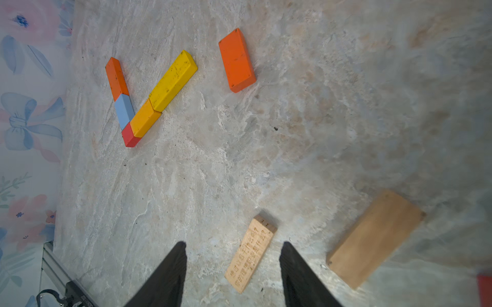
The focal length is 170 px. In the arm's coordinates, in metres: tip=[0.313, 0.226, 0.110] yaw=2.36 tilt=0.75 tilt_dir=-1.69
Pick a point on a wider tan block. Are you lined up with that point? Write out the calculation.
Wider tan block: pixel (376, 237)
Going straight down, the gripper lands at: (283, 215)
Gap right in the picture ≈ 0.074 m
Gap up in the picture ≈ -0.005 m
Picture right, in the arm's axes = (cos(yaw), sin(yaw)) = (cos(2.36), sin(2.36)) = (-0.710, 0.704)
Picture up, in the arm's axes = (-sin(yaw), cos(yaw)) = (-0.704, -0.710)
Move = gap right × picture right + gap up × picture up = 0.074 × (-0.710, 0.704) + (-0.005) × (-0.704, -0.710) = (-0.049, 0.056) m
New position = tip + move = (0.313, 0.226) + (-0.049, 0.056) = (0.264, 0.282) m
Distance to move = √((-0.049)² + 0.056²) = 0.074 m
Lined up (within 0.02 m)? 0.074 ≥ 0.02, so no
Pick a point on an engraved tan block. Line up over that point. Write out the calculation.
Engraved tan block: pixel (250, 255)
Going straight down, the gripper lands at: (283, 215)
Gap right in the picture ≈ -0.031 m
Gap up in the picture ≈ -0.039 m
Picture right, in the arm's axes = (cos(yaw), sin(yaw)) = (cos(2.36), sin(2.36)) = (-0.710, 0.704)
Picture up, in the arm's axes = (-sin(yaw), cos(yaw)) = (-0.704, -0.710)
Move = gap right × picture right + gap up × picture up = -0.031 × (-0.710, 0.704) + (-0.039) × (-0.704, -0.710) = (0.049, 0.006) m
New position = tip + move = (0.313, 0.226) + (0.049, 0.006) = (0.362, 0.232) m
Distance to move = √(0.049² + 0.006²) = 0.049 m
Lined up already (within 0.02 m)? 0.049 ≥ 0.02, so no
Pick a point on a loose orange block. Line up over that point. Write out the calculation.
Loose orange block: pixel (237, 60)
Going straight down, the gripper lands at: (283, 215)
Gap right in the picture ≈ -0.041 m
Gap up in the picture ≈ 0.159 m
Picture right, in the arm's axes = (cos(yaw), sin(yaw)) = (cos(2.36), sin(2.36)) = (-0.710, 0.704)
Picture up, in the arm's axes = (-sin(yaw), cos(yaw)) = (-0.704, -0.710)
Move = gap right × picture right + gap up × picture up = -0.041 × (-0.710, 0.704) + 0.159 × (-0.704, -0.710) = (-0.083, -0.142) m
New position = tip + move = (0.313, 0.226) + (-0.083, -0.142) = (0.230, 0.084) m
Distance to move = √((-0.083)² + (-0.142)²) = 0.164 m
Lined up already (within 0.02 m)? 0.164 ≥ 0.02, so no
